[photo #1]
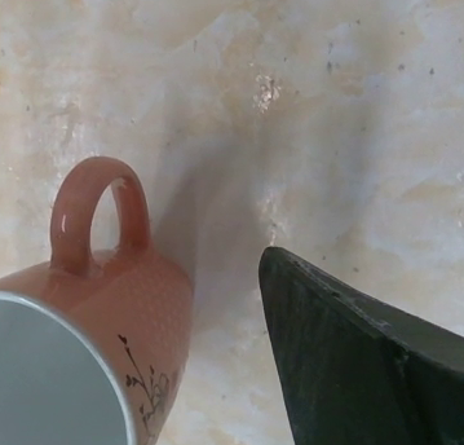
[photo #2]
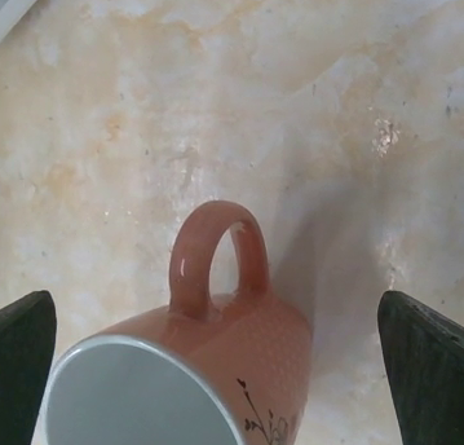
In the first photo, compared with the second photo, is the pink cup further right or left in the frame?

Left

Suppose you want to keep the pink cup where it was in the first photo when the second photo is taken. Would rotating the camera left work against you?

Yes

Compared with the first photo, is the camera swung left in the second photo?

Yes

